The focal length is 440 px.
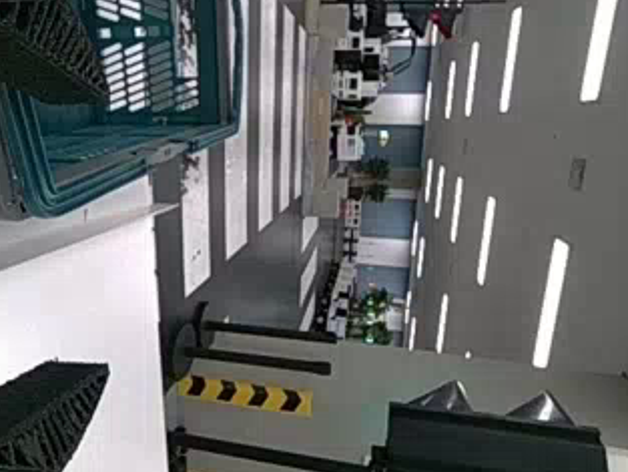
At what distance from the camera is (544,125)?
14.922ft

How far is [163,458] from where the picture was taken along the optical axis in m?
0.676

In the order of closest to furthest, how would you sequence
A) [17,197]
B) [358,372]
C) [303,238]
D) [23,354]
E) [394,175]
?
1. [17,197]
2. [23,354]
3. [358,372]
4. [303,238]
5. [394,175]

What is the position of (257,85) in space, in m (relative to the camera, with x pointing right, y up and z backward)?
(-0.497, 1.316, -3.760)

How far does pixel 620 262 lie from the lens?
307.7cm

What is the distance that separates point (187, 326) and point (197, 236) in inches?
21.79

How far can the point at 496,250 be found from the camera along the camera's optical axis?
586.1 centimetres

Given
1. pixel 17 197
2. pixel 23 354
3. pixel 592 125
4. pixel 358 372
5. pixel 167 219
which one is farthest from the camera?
pixel 592 125

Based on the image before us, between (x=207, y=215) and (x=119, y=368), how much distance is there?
7.686 ft

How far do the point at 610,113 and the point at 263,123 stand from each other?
2701 mm

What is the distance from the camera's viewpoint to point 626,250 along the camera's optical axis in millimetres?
3022

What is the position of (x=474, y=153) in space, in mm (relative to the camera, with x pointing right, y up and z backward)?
(2625, 1363, -7443)

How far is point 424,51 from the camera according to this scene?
39.786 feet

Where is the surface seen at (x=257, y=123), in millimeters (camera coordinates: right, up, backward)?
(-509, 1006, -3855)

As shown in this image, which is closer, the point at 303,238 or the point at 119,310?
the point at 119,310

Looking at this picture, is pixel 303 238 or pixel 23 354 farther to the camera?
pixel 303 238

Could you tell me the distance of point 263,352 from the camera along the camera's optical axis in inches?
121.90

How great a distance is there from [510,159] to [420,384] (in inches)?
150.57

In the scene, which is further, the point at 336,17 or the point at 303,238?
the point at 303,238

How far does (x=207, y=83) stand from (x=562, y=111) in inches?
178.56

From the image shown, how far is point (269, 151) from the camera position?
432.5 centimetres

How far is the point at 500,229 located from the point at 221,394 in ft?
14.640

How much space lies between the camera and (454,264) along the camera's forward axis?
8.332m
